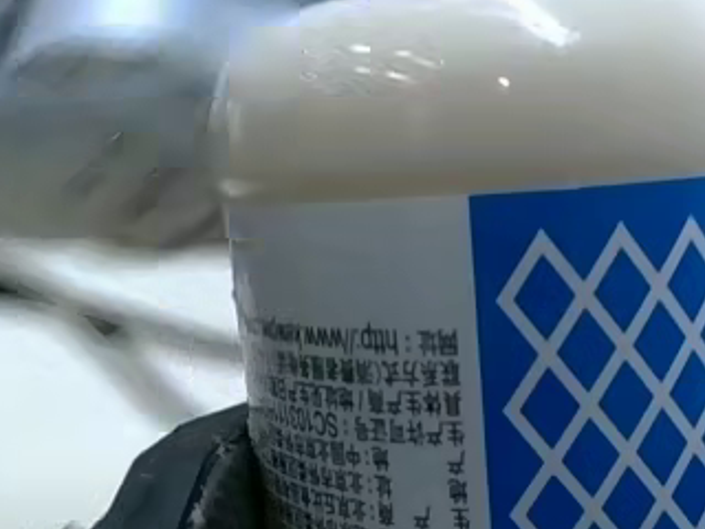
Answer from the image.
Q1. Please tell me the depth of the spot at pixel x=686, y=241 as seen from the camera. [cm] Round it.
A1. 7 cm.

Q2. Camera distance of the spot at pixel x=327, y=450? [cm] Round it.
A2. 7 cm.

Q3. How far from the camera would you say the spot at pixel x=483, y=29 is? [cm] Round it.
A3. 7 cm.

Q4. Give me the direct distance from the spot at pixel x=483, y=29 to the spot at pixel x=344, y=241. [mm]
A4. 20 mm.

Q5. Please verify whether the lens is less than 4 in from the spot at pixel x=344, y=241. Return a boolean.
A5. True

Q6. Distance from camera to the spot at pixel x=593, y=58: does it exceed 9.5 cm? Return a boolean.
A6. False

